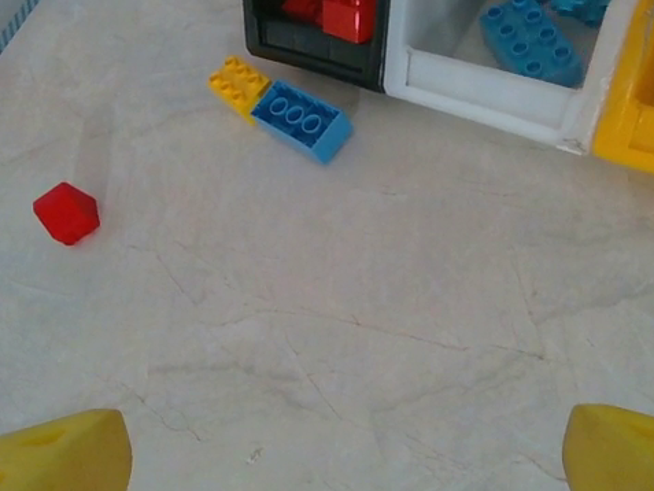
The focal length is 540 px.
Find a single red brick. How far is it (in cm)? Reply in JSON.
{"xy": [66, 213], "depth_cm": 40.4}
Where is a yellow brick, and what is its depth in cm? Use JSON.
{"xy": [237, 82], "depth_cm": 38.6}
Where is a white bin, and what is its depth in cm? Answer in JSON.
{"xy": [487, 93], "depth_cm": 28.0}
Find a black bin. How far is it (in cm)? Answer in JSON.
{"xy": [309, 39], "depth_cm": 34.7}
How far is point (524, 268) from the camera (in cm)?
27.5
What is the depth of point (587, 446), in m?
0.085
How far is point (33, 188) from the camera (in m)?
0.467
